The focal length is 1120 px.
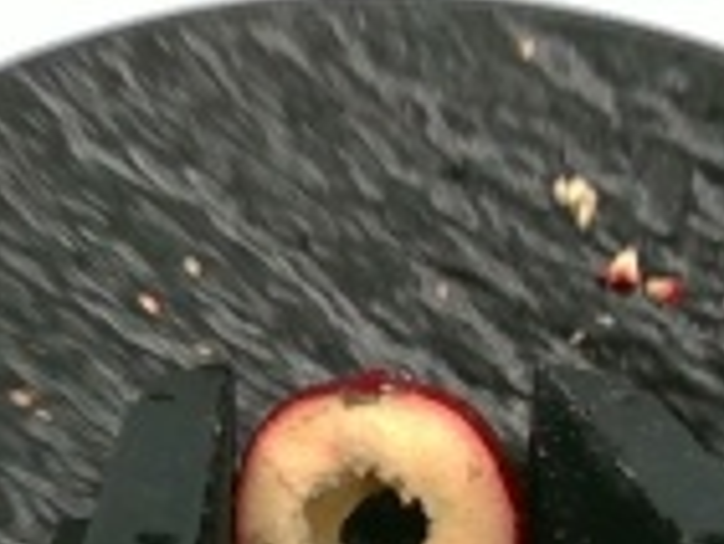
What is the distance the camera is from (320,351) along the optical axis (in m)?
0.130

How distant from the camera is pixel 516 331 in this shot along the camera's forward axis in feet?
0.419

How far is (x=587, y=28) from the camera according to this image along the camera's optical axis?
0.129 m

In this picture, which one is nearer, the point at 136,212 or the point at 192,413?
the point at 192,413

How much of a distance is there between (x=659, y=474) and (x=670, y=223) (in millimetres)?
53

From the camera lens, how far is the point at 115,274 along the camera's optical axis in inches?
5.20

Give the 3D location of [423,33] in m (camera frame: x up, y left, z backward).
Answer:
(0.027, -0.007, -0.132)

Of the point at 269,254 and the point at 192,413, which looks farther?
the point at 269,254

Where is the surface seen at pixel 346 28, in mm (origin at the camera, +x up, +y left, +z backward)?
(28, 2, -133)

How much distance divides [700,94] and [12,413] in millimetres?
86

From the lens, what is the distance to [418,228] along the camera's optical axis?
5.14 inches

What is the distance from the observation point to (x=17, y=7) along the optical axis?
0.538 feet

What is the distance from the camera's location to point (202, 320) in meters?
0.131

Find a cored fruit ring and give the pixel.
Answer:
(377, 536)

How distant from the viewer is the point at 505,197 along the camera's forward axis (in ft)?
0.426

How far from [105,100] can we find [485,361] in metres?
0.054

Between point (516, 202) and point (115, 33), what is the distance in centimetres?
5.1
